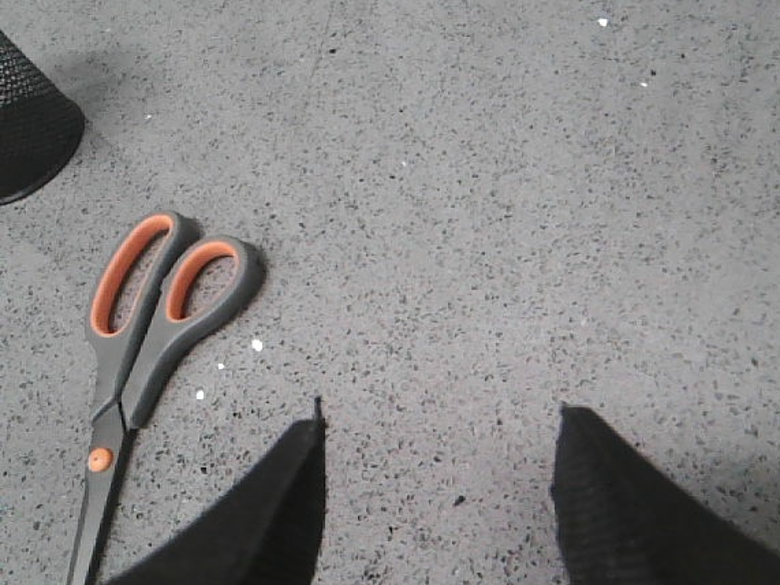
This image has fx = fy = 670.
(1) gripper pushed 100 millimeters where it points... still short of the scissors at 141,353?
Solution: yes
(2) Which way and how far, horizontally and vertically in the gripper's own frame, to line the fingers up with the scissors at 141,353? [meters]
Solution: left 0.130; down 0.062
